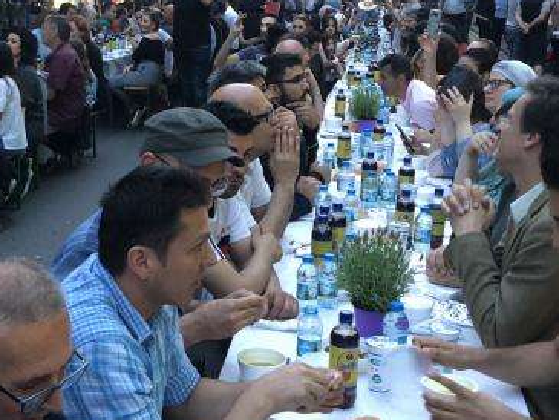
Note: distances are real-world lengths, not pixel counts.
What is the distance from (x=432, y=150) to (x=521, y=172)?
2964mm

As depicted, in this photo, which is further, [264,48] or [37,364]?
[264,48]

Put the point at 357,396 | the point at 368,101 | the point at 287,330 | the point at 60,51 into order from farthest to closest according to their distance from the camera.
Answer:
the point at 60,51
the point at 368,101
the point at 287,330
the point at 357,396

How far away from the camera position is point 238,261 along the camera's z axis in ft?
14.1

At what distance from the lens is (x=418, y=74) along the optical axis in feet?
31.6

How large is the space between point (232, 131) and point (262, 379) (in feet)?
6.52

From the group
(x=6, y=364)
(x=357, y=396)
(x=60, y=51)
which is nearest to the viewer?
(x=6, y=364)

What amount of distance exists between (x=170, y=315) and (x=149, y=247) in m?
0.35

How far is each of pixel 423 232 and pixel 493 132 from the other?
0.81 m

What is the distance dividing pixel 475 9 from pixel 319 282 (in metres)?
19.7

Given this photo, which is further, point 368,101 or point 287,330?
point 368,101

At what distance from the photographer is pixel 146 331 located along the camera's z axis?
2.45 meters

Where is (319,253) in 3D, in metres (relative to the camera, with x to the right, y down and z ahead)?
(0.17, 0.19, 4.11)

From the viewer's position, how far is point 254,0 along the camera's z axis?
14287 millimetres

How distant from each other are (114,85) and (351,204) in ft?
23.2

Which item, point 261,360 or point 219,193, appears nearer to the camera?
point 261,360

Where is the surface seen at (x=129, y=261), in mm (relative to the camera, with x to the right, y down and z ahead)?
(-387, 132, 2439)

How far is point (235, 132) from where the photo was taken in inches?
171

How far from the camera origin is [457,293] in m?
3.85

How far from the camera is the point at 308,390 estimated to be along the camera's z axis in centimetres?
254

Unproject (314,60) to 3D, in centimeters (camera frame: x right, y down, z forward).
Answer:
(39, -165, 1042)

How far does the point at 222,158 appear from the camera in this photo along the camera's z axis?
358 cm

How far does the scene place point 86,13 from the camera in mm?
17169
